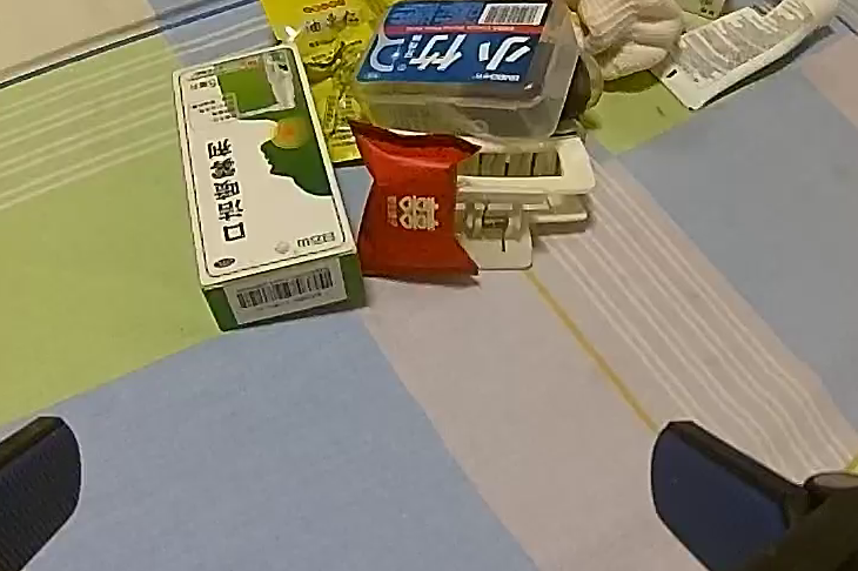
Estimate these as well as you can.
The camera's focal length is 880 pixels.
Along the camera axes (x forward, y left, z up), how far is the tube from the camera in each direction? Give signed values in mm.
(440, -207, 98)

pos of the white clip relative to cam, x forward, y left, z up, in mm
(339, -60, 12)

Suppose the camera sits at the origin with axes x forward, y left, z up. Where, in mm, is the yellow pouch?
(395, 19, 89)

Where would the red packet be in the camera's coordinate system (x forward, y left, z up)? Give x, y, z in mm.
(315, -16, 1)

